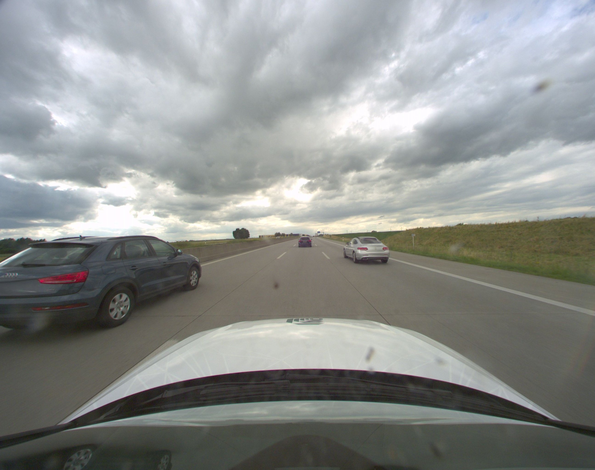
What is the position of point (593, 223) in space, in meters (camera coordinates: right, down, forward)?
(31.66, -1.06, 24.19)

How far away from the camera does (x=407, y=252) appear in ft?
59.5

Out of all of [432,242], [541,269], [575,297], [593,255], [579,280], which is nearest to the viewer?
[575,297]

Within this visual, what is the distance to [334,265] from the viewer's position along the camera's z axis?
1131cm

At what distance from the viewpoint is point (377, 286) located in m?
6.44

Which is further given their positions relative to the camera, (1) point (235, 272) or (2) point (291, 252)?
(2) point (291, 252)

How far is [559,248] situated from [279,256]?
2850 centimetres

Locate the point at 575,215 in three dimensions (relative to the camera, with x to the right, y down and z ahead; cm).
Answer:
(3423, -225, 2782)

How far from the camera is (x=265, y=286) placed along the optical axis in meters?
6.69

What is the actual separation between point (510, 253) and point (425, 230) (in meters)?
34.3

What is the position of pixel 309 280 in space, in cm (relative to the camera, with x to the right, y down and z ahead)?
(27, 156, 759)

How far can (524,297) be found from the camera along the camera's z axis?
5239mm

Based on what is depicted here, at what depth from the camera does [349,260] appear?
13275 mm

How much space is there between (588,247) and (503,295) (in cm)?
2659

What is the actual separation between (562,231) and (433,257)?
24613 mm

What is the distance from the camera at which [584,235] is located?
23001 millimetres

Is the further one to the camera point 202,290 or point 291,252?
point 291,252

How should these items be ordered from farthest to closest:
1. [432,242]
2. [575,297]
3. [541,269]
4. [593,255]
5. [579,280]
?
[432,242]
[593,255]
[541,269]
[579,280]
[575,297]

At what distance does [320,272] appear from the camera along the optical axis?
8923mm

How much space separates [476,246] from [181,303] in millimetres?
34524

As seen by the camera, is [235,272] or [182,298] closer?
[182,298]

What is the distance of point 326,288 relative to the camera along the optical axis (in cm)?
642

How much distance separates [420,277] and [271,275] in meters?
5.39
